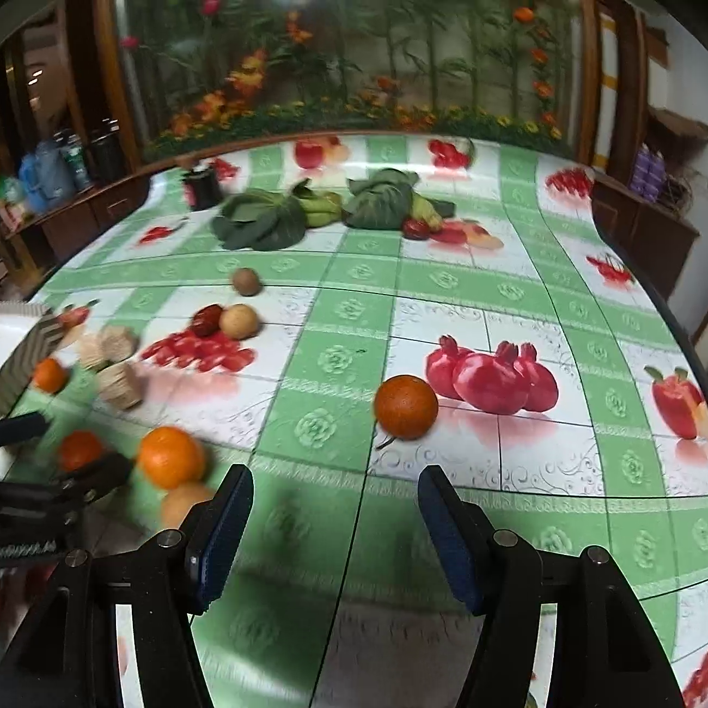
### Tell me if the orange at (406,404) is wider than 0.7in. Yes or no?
Yes.

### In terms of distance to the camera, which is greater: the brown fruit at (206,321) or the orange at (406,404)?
The brown fruit.

